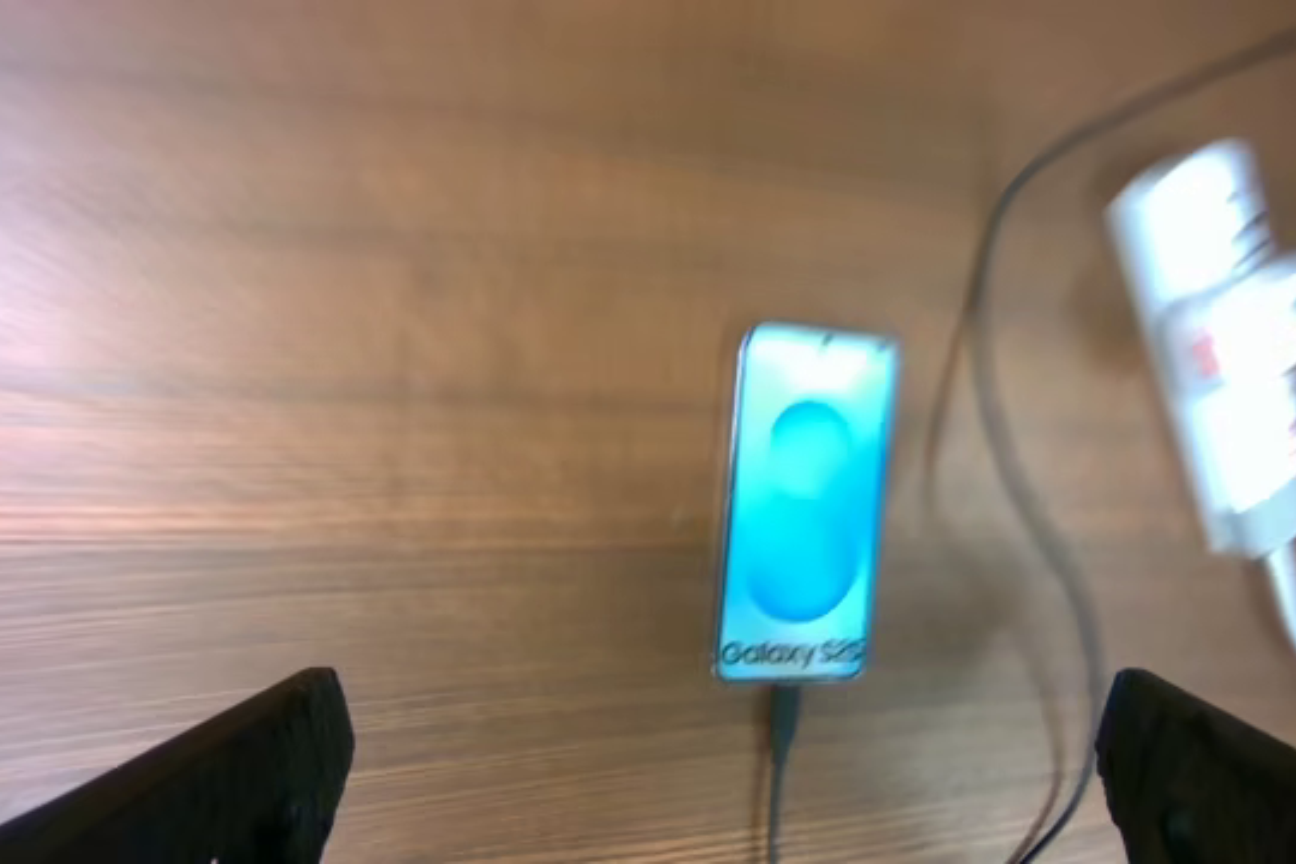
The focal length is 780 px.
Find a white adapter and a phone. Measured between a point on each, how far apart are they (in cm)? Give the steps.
White adapter: pixel (1237, 322), depth ≈ 34.6 cm
Phone: pixel (814, 373), depth ≈ 32.5 cm
Difference in the image plane ≈ 19.4 cm
Depth difference = 34.6 - 32.5 = 2.1 cm
Straight-line distance = √(difference in the image plane² + depth difference²) = √(19.4² + 2.1²) = 19.5 cm
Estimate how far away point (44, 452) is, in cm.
24.3
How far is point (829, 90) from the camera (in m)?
0.330
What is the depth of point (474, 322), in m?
0.285
